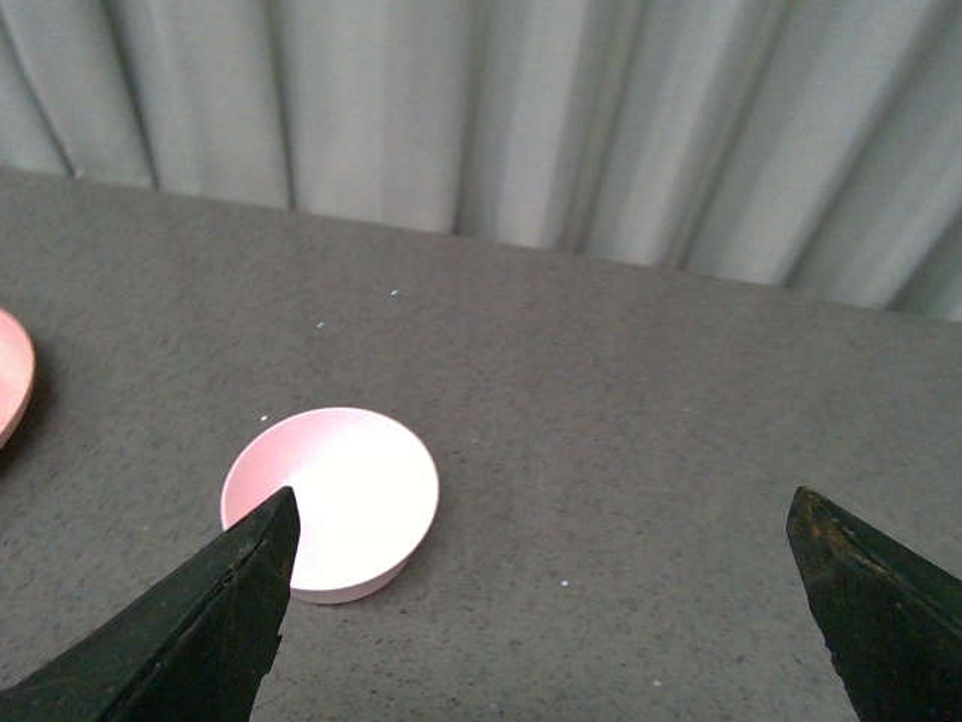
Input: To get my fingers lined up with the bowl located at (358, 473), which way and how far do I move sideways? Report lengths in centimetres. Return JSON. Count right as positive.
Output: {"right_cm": -9.2}
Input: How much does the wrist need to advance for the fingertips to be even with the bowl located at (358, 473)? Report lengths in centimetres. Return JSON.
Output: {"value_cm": 23.9}
